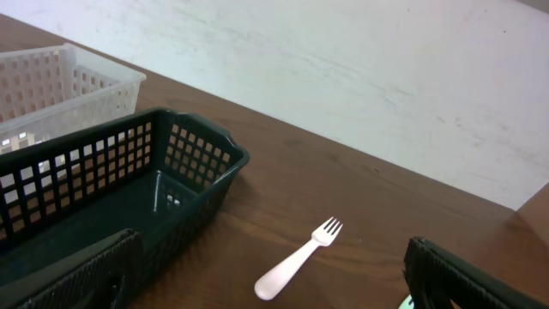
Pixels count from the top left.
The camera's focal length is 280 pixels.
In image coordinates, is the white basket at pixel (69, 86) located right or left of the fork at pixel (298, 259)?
left

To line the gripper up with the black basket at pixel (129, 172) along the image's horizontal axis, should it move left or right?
left

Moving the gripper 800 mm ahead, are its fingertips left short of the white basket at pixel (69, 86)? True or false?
false

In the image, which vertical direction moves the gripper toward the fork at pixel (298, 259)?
down

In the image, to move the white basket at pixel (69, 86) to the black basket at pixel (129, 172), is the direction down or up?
down

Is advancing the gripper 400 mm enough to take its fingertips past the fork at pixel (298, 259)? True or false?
true

